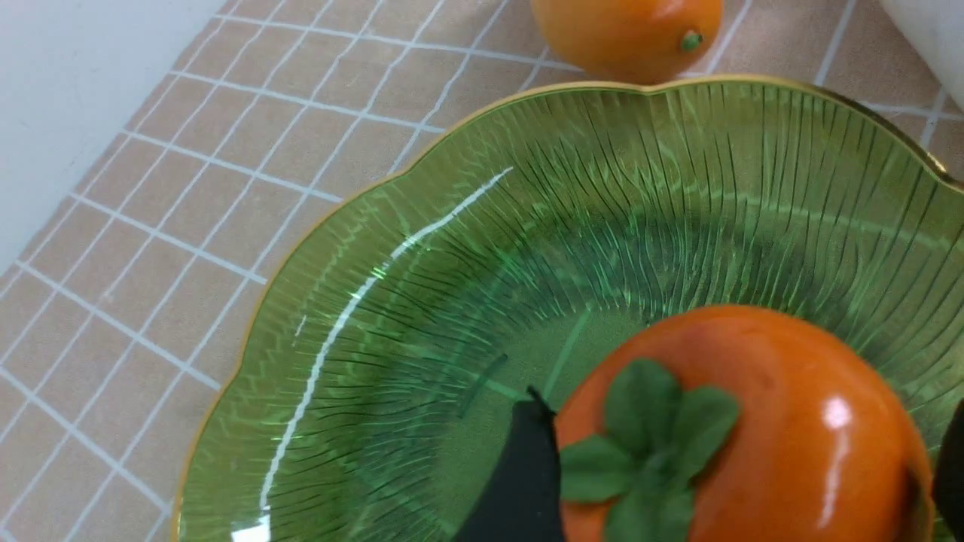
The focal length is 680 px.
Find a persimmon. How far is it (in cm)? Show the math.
Location: (634, 40)
Edge pixels: (547, 42), (712, 42)
Apparent size = 712 − 547 = 165 px
Actual size ≈ 5.9 cm
Depth = focal length × actual size ÷ apparent size = 680 × 5.9 ÷ 165 = 24.3 cm
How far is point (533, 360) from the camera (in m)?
0.238
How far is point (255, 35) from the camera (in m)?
0.454
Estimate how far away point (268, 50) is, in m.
0.438
